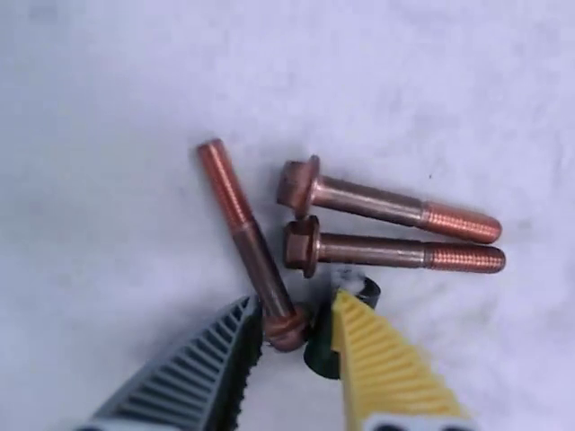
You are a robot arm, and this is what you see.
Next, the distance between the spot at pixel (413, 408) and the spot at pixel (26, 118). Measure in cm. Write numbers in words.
Fifteen centimetres
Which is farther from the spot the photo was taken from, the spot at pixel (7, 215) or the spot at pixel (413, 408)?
The spot at pixel (7, 215)
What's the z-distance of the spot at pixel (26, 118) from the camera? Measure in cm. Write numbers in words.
Fourteen centimetres
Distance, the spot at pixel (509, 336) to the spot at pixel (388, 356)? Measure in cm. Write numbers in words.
Ten centimetres
